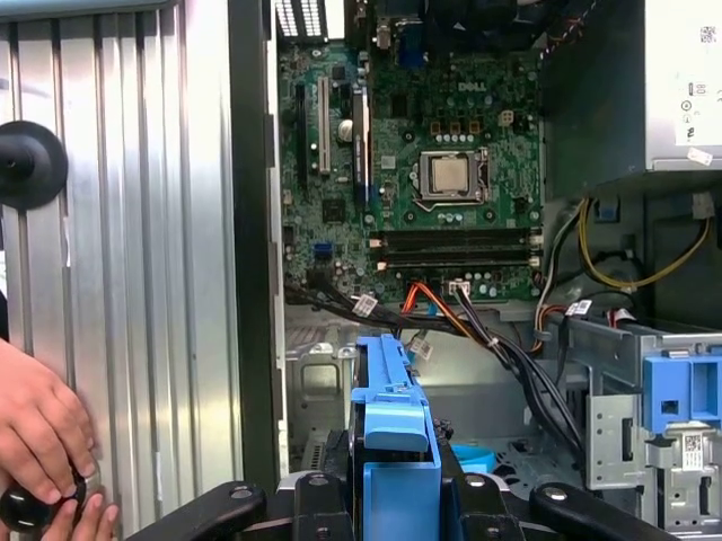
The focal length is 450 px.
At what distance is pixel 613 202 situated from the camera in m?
0.432

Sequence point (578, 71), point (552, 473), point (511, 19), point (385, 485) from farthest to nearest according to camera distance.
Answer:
point (552, 473)
point (578, 71)
point (511, 19)
point (385, 485)

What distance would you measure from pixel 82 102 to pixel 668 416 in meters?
0.545

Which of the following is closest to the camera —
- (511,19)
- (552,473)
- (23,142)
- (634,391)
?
(634,391)

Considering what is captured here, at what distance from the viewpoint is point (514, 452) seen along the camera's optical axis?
1.401ft

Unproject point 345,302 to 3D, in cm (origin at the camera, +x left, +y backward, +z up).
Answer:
(1.2, -35.5, -2.2)

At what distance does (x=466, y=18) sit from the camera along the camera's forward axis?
0.318 metres

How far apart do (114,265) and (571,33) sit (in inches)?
18.19

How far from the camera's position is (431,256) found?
41.1 cm

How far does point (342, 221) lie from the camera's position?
1.358ft

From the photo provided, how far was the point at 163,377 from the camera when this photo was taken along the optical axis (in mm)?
434

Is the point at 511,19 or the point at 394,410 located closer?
the point at 394,410

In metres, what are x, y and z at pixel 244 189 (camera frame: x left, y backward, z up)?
(0.068, -0.260, 0.050)

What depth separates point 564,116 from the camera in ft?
1.278

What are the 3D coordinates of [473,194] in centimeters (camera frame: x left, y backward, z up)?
(-10.4, -41.4, 7.5)

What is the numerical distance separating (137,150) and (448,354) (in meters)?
0.362

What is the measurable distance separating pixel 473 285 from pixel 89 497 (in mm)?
416

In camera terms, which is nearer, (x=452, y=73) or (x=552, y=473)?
(x=552, y=473)

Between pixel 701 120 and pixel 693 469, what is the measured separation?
0.223 metres

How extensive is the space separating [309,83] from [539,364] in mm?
325

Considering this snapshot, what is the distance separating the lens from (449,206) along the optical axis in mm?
418

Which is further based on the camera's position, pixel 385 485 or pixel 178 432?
pixel 178 432

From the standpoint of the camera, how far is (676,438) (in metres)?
0.281
